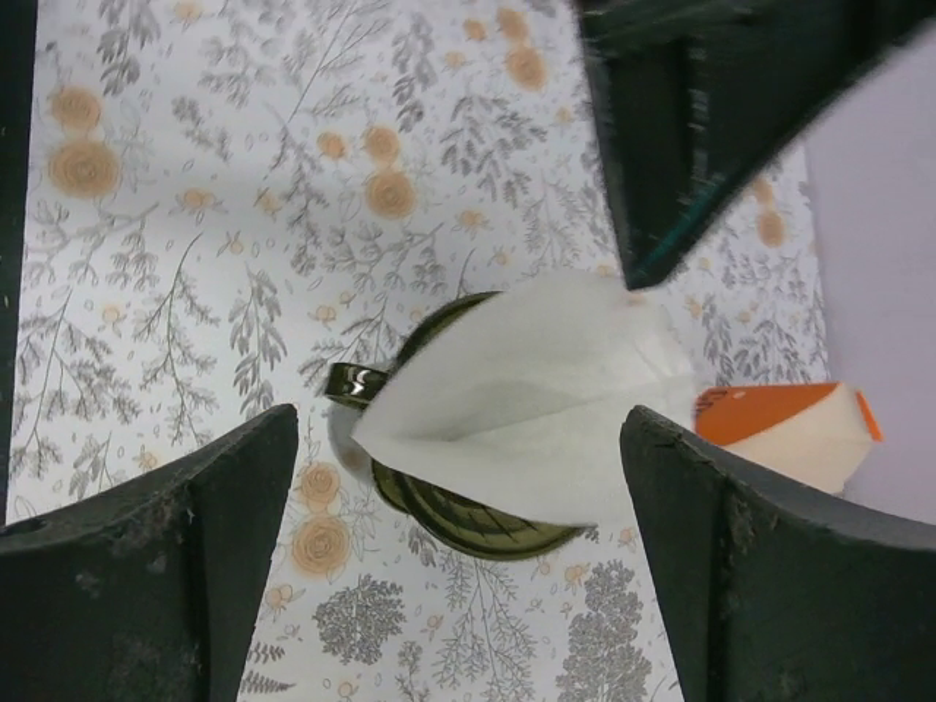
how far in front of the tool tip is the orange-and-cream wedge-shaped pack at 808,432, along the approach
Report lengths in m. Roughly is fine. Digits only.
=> 0.13
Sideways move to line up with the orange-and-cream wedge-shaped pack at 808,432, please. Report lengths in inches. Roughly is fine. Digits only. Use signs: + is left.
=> -10
